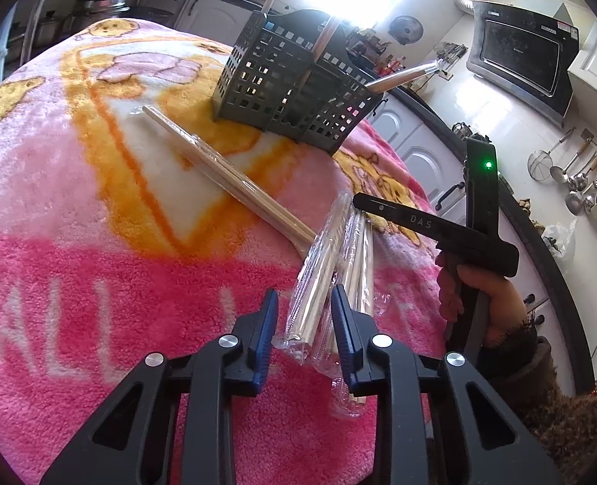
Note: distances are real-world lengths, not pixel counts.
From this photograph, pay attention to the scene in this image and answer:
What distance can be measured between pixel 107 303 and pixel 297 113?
0.856 ft

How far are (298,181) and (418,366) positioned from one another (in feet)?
0.647

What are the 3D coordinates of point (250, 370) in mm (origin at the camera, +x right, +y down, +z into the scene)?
(-15, 41, 70)

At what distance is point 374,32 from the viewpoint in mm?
1394

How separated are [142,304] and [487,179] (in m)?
0.258

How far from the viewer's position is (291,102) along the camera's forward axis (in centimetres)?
23.9

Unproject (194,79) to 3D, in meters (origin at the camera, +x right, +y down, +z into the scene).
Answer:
(-0.142, -0.220, 0.256)

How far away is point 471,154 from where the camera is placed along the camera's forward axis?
0.167 meters

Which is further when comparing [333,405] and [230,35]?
[230,35]

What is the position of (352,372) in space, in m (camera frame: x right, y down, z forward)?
(0.017, 0.042, 0.069)

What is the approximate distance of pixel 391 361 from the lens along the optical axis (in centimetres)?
6.6

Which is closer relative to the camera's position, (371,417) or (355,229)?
(371,417)

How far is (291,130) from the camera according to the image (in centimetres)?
27.4

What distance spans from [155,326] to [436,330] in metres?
0.249

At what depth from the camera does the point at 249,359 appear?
0.244ft

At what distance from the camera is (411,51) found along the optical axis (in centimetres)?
150.5

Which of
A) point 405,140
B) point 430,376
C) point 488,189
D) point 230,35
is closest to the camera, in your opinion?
point 430,376

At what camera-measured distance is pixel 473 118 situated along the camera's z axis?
1110 millimetres

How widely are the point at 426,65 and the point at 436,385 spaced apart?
0.295 meters

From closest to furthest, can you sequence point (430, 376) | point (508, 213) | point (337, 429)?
1. point (430, 376)
2. point (337, 429)
3. point (508, 213)

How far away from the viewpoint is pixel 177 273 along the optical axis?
0.116 metres

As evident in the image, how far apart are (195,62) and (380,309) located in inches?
17.17

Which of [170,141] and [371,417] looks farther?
[170,141]
